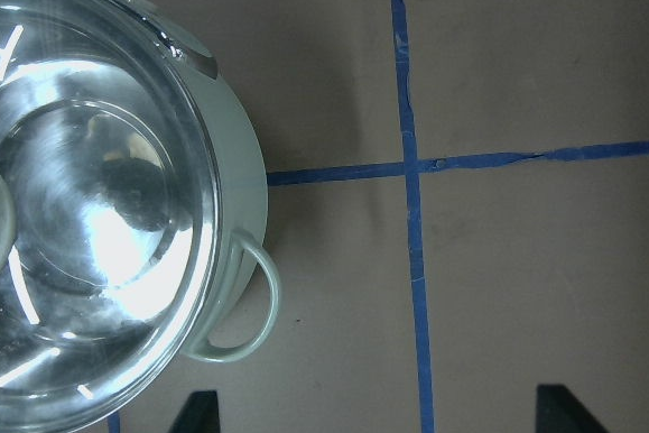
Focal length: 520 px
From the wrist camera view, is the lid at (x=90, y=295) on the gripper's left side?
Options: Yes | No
Yes

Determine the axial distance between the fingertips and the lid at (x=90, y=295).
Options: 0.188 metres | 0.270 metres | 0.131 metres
0.188 metres

